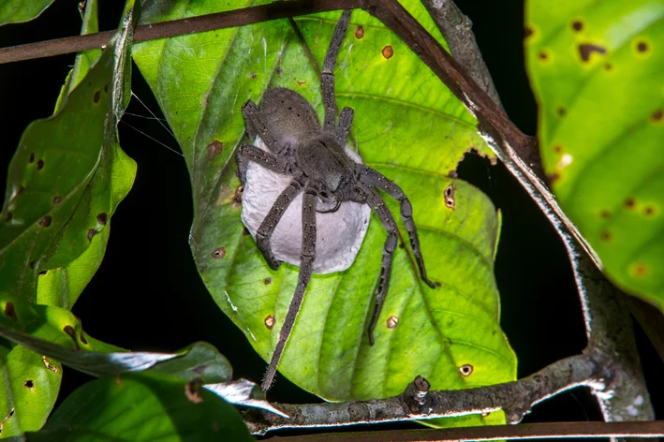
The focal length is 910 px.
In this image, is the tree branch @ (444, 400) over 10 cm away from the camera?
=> Yes.
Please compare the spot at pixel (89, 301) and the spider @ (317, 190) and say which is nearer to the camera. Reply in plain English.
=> The nearer to the camera, of the spot at pixel (89, 301) and the spider @ (317, 190), is the spider @ (317, 190).
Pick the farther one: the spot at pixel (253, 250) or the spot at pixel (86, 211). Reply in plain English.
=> Between the spot at pixel (253, 250) and the spot at pixel (86, 211), the more distant from the lens is the spot at pixel (253, 250).
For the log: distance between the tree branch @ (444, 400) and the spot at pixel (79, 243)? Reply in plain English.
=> The direct distance between the tree branch @ (444, 400) and the spot at pixel (79, 243) works out to 9.9 cm.
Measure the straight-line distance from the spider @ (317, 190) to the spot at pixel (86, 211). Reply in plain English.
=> The distance from the spider @ (317, 190) to the spot at pixel (86, 211) is 10.3 cm.
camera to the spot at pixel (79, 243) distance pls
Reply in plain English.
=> The spot at pixel (79, 243) has a depth from the camera of 21.8 cm.
